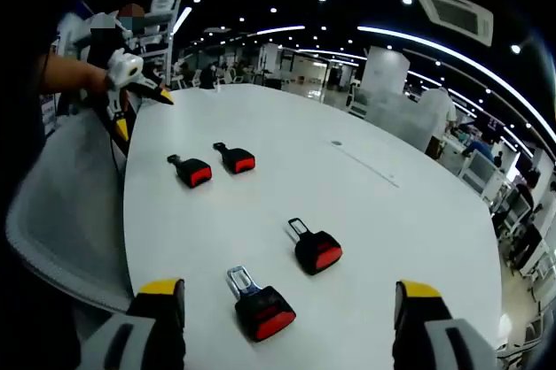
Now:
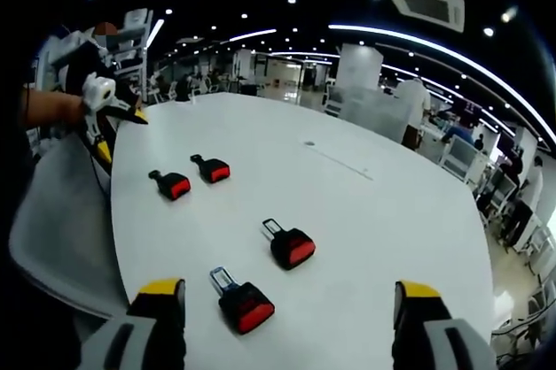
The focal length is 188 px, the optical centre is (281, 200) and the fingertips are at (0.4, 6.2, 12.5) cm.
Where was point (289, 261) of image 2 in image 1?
[315, 266]
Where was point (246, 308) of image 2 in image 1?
[266, 315]
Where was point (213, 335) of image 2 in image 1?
[226, 341]
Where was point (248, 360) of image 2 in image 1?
[262, 369]
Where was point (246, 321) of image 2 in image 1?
[264, 329]
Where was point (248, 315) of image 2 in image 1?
[267, 322]
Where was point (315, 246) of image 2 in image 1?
[342, 252]
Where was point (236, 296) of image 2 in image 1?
[255, 300]
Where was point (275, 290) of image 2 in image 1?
[297, 297]
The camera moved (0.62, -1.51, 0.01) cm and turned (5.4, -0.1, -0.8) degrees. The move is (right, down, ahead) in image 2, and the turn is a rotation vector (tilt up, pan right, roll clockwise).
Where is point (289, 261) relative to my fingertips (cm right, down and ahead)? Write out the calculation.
Same point in image 1: (315, 266)
Lens distortion: too large to triangulate
Depth by eye ~ 23.4 cm
Right of the camera ~ 1.1 cm
Down from the camera ~ 7.9 cm
Offset = (right, down, depth) - fingertips = (1.1, 7.9, 23.4) - (0.4, 6.2, 12.5) = (0.7, 1.7, 10.9) cm
Between the fingers? no
